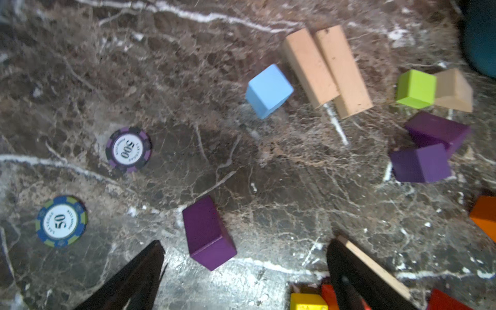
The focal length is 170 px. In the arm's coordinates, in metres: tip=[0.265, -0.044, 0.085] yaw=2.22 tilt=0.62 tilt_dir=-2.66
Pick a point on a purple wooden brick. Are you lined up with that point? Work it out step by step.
Purple wooden brick: pixel (210, 246)
Where the gripper would land if it went straight down: (234, 217)
Error right in the image ≈ -0.020 m
Error up in the image ≈ -0.013 m
Image right, in the arm's axes = (cos(yaw), sin(yaw)) = (cos(2.22), sin(2.22)) = (-0.605, 0.797)
Image up, in the arm's axes = (-sin(yaw), cos(yaw)) = (-0.797, -0.605)
Move = error right · image right + error up · image up = -0.020 · (-0.605, 0.797) + (-0.013) · (-0.797, -0.605) = (0.022, -0.008) m
New position = tip + move = (0.265, -0.044) + (0.022, -0.008) = (0.287, -0.052) m
Length of the move = √(0.022² + (-0.008)²) = 0.023 m
Lined up (within 0.02 m)? 0.023 ≥ 0.02, so no
